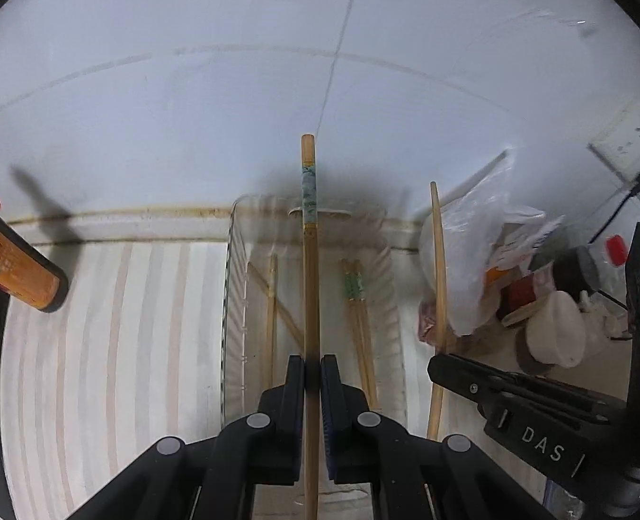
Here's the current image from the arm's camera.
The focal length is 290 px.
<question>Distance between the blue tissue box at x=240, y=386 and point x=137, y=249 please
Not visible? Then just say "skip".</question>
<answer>skip</answer>
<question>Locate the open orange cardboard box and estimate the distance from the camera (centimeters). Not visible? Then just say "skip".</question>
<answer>skip</answer>
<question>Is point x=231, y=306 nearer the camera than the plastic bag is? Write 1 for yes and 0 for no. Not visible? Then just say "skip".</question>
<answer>0</answer>
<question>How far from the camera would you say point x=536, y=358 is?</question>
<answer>roughly 21.4 cm</answer>
